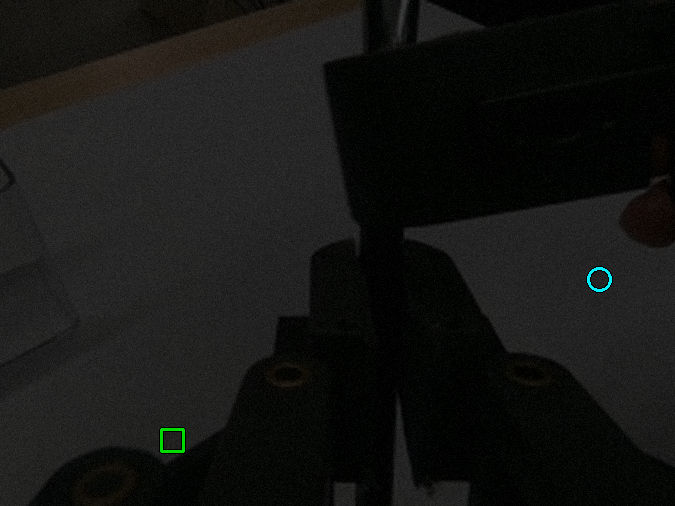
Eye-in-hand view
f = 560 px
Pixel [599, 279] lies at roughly 0.29 m from the camera.
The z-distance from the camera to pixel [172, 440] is 0.22 m.
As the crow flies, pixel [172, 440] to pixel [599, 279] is 0.22 m.
